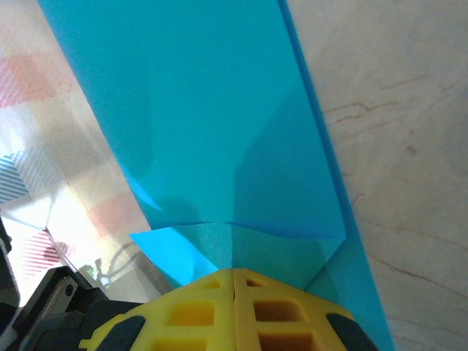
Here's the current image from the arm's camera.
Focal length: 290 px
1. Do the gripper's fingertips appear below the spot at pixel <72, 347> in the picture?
no
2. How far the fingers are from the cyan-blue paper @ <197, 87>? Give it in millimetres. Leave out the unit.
62
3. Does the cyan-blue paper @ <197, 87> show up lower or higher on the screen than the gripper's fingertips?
higher
